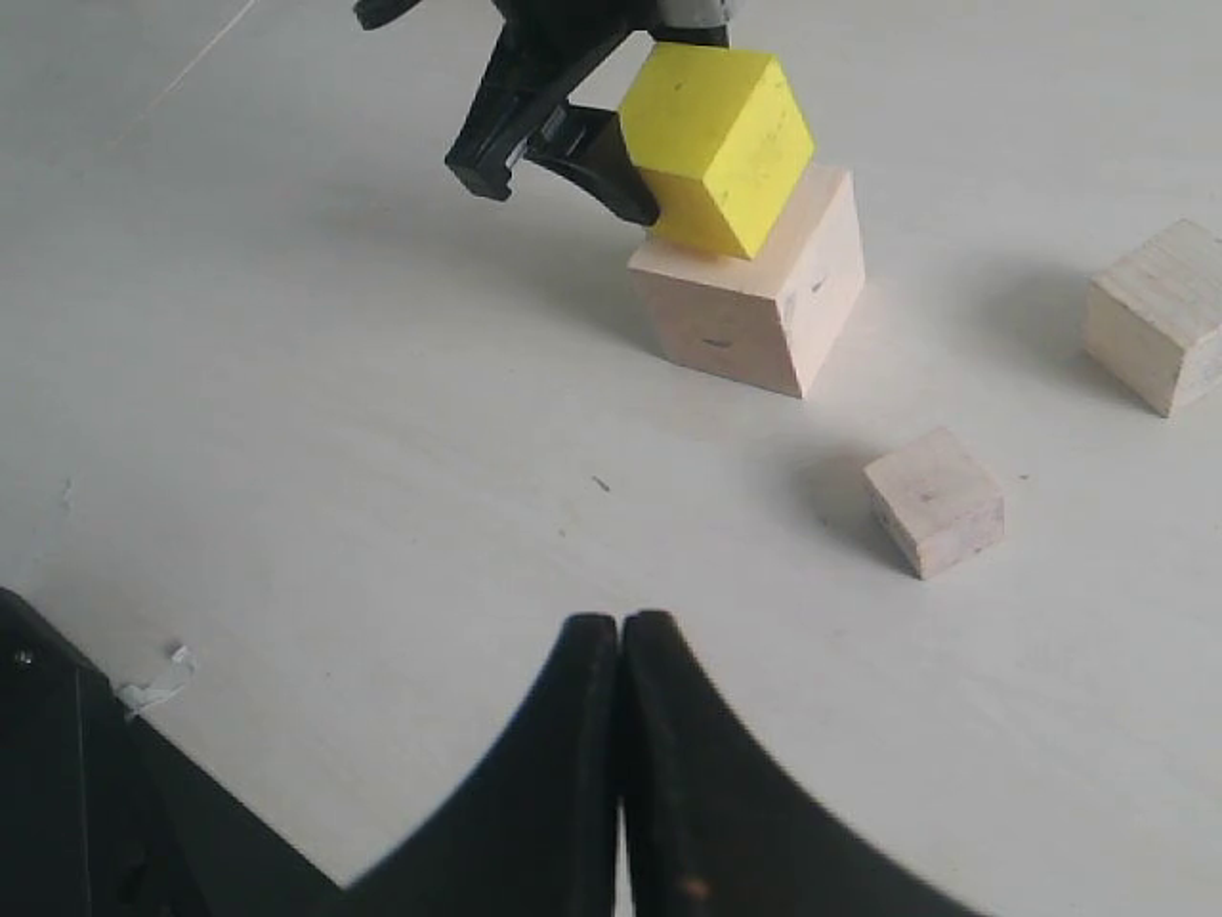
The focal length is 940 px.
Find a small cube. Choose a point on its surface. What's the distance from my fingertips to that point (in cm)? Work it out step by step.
Where the fingertips would meet: at (620, 687), depth ≈ 12.0 cm
Small cube: at (936, 501), depth ≈ 37.8 cm
Ahead = object depth - fingertip depth = 37.8 - 12.0 = 25.8 cm
Right of the fingertips ≈ 13.0 cm
Down from the fingertips ≈ -0.2 cm
Total distance = √(ahead² + right² + down²) = √(25.8² + 13.0² + (-0.2)²) = 28.9 cm
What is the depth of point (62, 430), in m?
0.664
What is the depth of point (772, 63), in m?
0.375
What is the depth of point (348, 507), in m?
0.539
